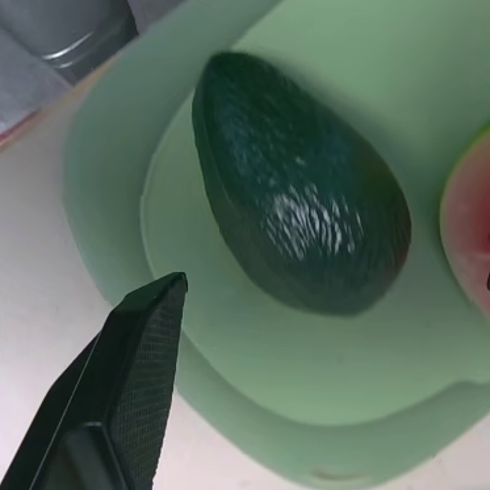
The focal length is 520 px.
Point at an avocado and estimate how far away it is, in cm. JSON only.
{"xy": [296, 180], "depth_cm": 15.4}
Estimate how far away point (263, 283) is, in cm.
17.0
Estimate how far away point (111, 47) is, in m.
0.36
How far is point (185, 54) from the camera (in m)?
0.18
